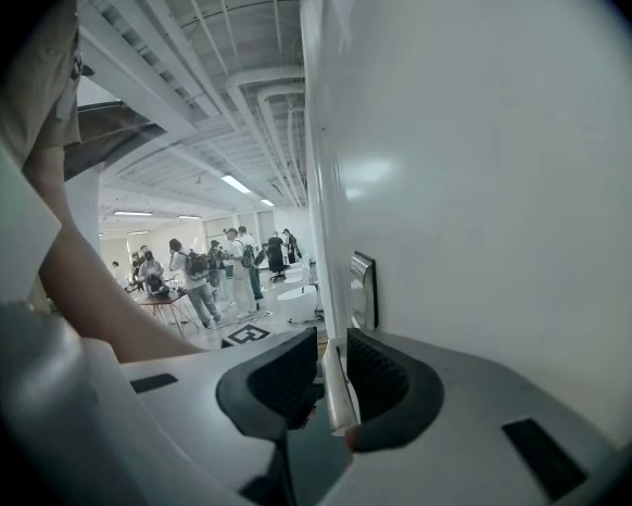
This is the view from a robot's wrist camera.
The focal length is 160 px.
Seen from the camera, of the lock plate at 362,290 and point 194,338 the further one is point 194,338.
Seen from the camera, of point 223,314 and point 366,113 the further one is point 223,314.
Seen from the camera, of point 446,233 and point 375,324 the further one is point 375,324.
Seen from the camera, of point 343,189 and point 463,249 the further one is point 343,189.
